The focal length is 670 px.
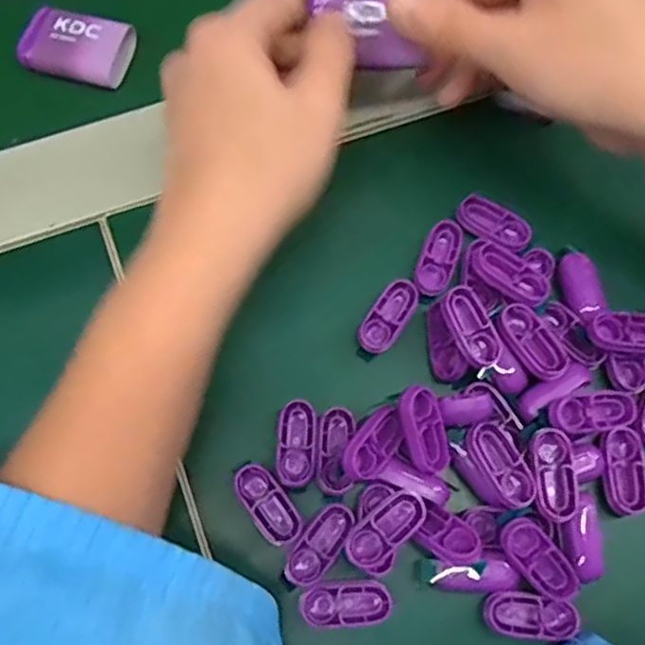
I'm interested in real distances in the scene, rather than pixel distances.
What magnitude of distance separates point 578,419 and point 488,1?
17.2 centimetres

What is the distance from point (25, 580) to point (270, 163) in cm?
14.7

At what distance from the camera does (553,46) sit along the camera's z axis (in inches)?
9.48

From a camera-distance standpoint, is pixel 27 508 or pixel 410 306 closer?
pixel 27 508

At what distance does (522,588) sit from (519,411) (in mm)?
68

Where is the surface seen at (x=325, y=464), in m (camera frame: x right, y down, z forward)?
(0.001, 0.056, 0.264)

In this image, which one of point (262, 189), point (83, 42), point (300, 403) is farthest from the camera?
point (83, 42)

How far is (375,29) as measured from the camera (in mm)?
276

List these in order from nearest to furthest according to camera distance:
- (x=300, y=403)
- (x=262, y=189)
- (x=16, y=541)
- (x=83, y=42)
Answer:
(x=16, y=541) → (x=262, y=189) → (x=300, y=403) → (x=83, y=42)

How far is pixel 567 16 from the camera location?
0.770 ft

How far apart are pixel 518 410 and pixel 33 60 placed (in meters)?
0.28

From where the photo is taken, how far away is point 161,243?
0.23m

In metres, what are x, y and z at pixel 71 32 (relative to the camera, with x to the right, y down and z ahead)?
(-0.124, -0.143, 0.327)

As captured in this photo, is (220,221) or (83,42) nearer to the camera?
(220,221)

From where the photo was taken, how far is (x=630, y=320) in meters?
0.28

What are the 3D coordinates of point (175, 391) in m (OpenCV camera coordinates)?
(-0.048, 0.022, 0.217)

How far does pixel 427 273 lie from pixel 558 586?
0.441 ft

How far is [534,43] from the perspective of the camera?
0.798ft

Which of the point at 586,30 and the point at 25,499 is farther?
the point at 586,30

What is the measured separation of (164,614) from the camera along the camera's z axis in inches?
7.71

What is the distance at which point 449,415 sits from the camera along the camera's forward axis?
26.2cm

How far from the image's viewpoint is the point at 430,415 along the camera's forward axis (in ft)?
0.85

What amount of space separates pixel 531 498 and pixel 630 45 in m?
0.16
